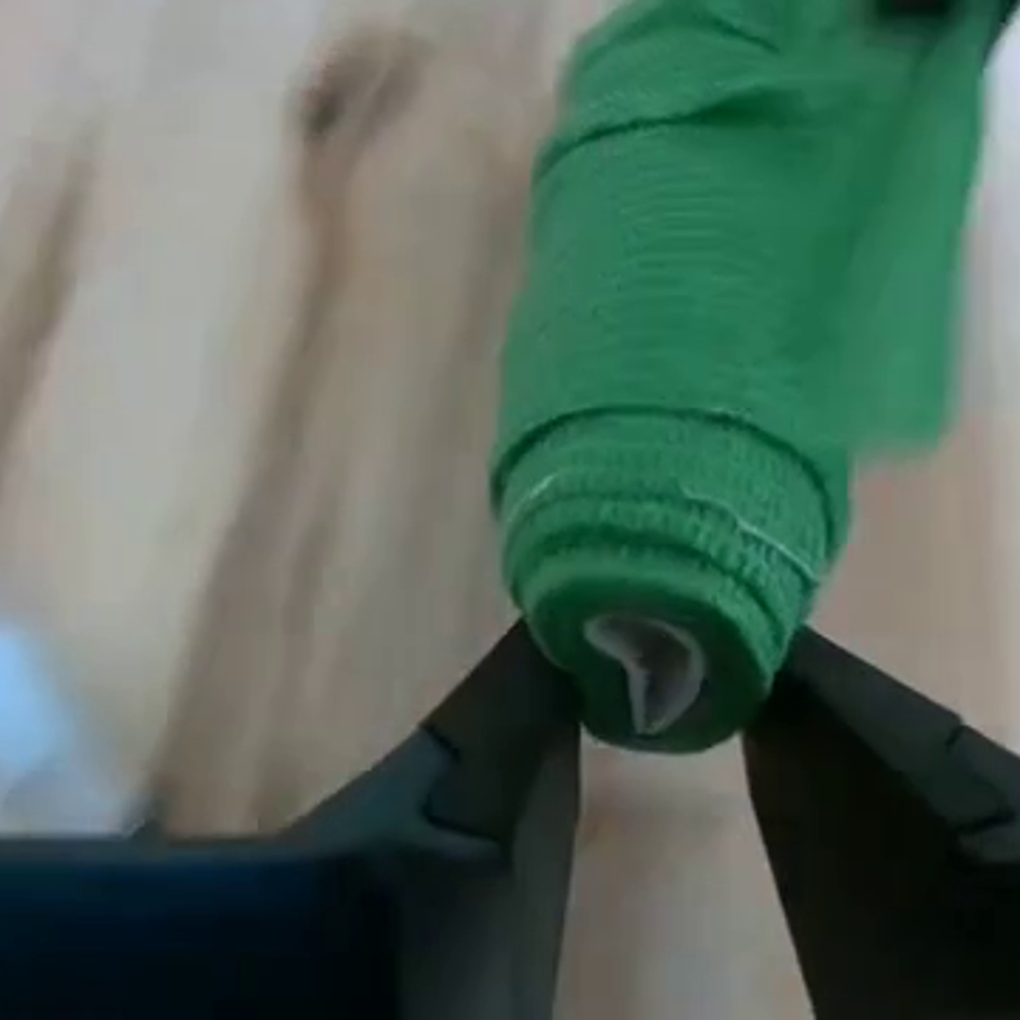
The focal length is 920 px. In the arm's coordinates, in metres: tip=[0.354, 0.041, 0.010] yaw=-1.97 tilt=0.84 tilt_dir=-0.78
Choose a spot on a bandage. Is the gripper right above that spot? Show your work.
Bandage: pixel (704, 369)
Going straight down, the gripper lands at: (660, 660)
Gap right in the image ≈ -0.012 m (as if seen from straight overhead; perspective puts the point's pixel right of the landing spot)
Gap up in the image ≈ 0.019 m
Image right, in the arm's axes = (cos(yaw), sin(yaw)) = (cos(-1.97), sin(-1.97)) = (-0.389, -0.921)
Image up, in the arm's axes = (-sin(yaw), cos(yaw)) = (0.921, -0.389)
Move = gap right · image right + gap up · image up = -0.012 · (-0.389, -0.921) + 0.019 · (0.921, -0.389) = (0.022, 0.004) m
Target = tip + move = (0.354, 0.041) + (0.022, 0.004) = (0.376, 0.045) m
Length of the move = √(0.022² + 0.004²) = 0.022 m
Lined up (within 0.02 m)? 0.022 ≥ 0.02, so no
